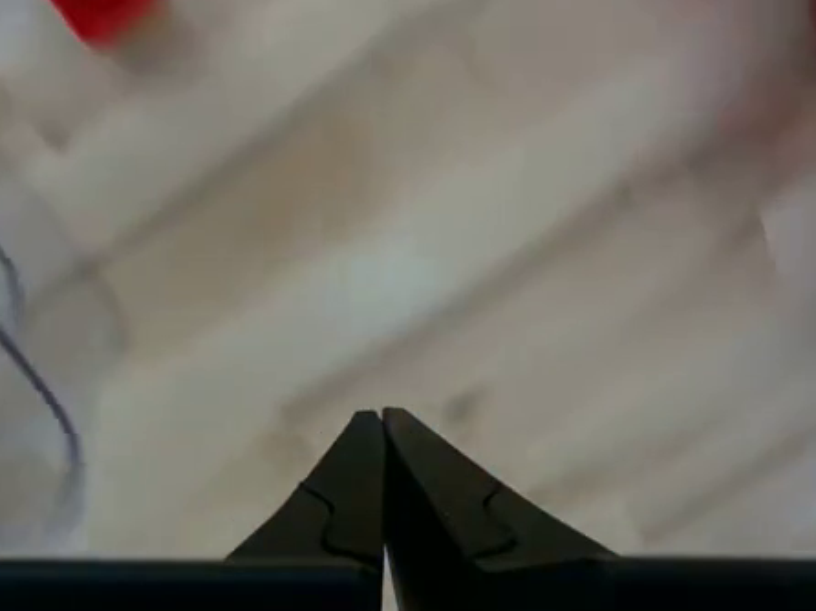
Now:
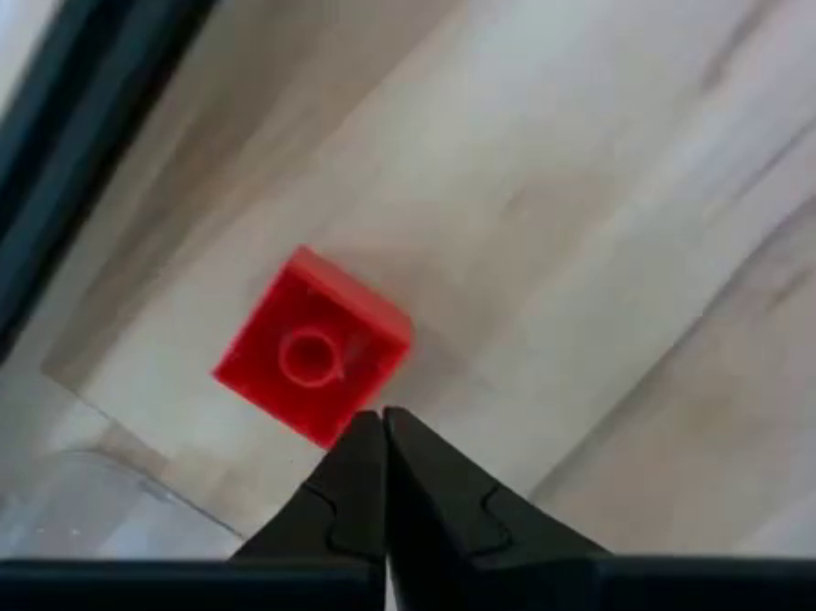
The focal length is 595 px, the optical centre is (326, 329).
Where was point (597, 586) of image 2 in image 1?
on the gripper
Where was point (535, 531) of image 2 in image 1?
on the gripper
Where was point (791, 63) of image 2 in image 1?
out of view
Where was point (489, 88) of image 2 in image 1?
out of view
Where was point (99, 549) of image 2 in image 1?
out of view
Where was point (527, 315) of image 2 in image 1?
[247, 30]
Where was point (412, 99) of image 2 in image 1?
out of view
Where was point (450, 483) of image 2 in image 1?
on the gripper
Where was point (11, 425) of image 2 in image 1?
out of view
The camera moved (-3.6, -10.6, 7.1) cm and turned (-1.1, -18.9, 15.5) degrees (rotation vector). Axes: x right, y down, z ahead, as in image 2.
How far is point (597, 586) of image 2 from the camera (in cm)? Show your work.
Match in image 1: it moves with the camera, so can't triangulate
Estimated depth: about 3.6 cm
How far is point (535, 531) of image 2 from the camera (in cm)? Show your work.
Match in image 1: it moves with the camera, so can't triangulate
Estimated depth: about 6.3 cm
